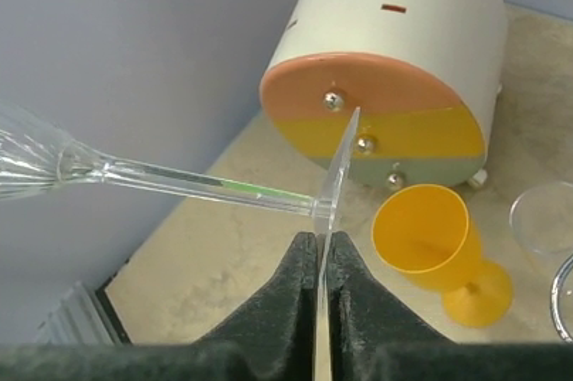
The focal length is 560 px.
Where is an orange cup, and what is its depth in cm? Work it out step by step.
Position in the image: (424, 230)
Endpoints: (420, 286), (473, 223)
Apparent span = sqrt((473 - 420)^2 + (286 - 223)^2) = 82 px
Actual span ≈ 7.0 cm
Depth = focal length * actual span / apparent span = 560 * 7.0 / 82 = 47.8 cm
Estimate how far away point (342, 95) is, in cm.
52.5
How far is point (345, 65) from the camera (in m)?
0.49
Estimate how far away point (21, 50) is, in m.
0.70
